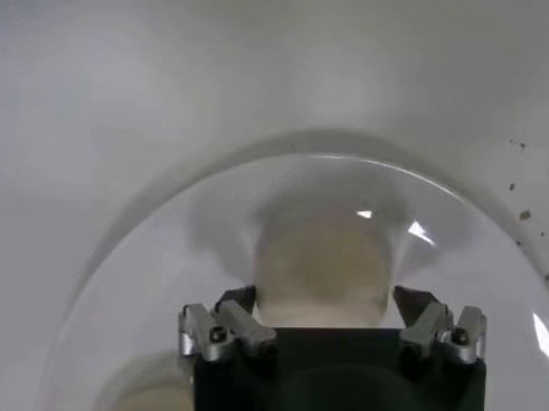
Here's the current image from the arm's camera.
distance from the spot at pixel <313, 126> to the spot at pixel <448, 66> in cm? Digits only.
10.7
In this picture, how far from the camera is the spot at pixel <362, 83> in cm? Digits only.
25.4
The spot at pixel <160, 182> or the spot at pixel <295, 338>, farther from camera?
spot at pixel <160, 182>
